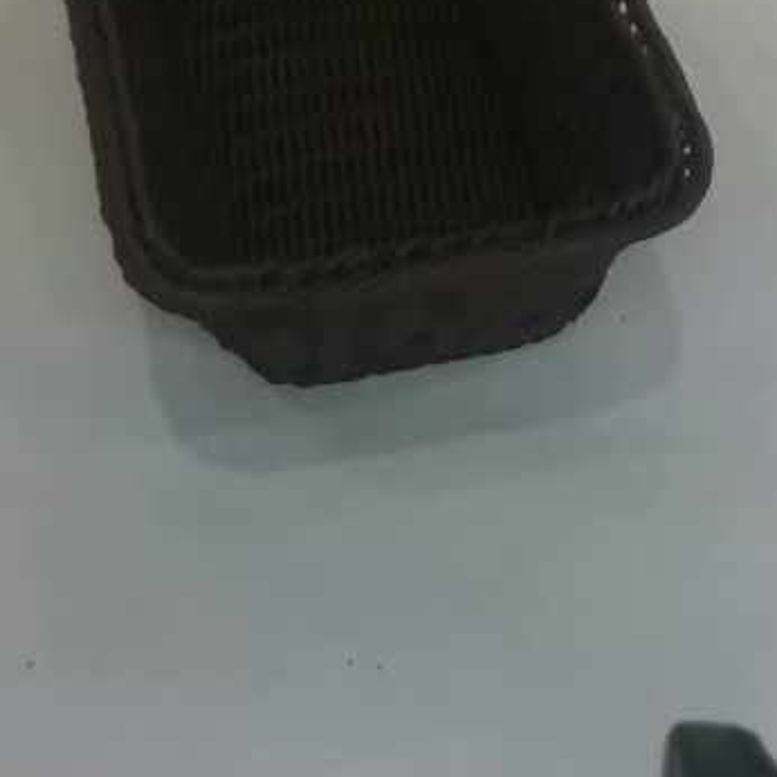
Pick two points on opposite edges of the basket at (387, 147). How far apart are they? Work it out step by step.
True size ≈ 19.8 cm
Edge pixels: (97, 159), (710, 159)
Apparent size = 710 - 97 = 613 px
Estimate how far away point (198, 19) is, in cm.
60.1
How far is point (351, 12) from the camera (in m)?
0.61
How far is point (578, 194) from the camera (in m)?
0.51
